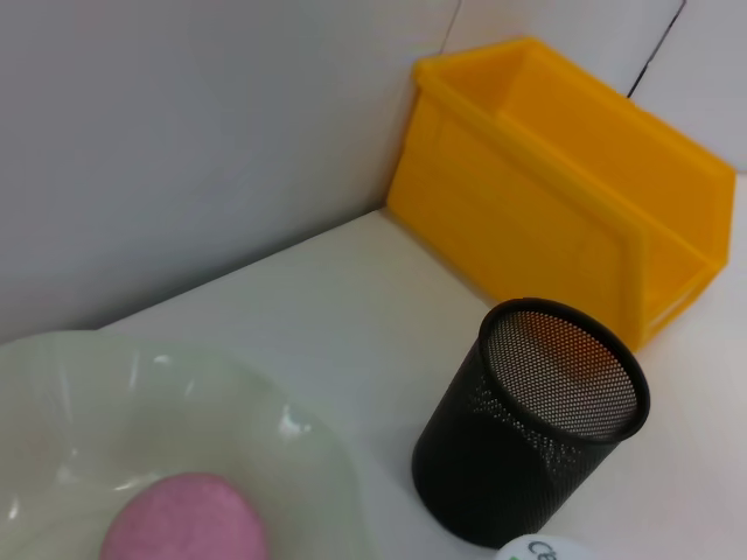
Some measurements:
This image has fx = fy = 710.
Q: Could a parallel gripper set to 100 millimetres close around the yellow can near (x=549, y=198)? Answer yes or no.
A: no
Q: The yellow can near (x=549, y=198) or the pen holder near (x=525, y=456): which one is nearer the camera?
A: the pen holder
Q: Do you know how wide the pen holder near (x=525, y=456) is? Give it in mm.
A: about 77 millimetres
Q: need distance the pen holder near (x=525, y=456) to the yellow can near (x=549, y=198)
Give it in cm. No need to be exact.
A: about 18 centimetres
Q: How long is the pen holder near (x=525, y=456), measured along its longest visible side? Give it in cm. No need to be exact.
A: about 13 centimetres
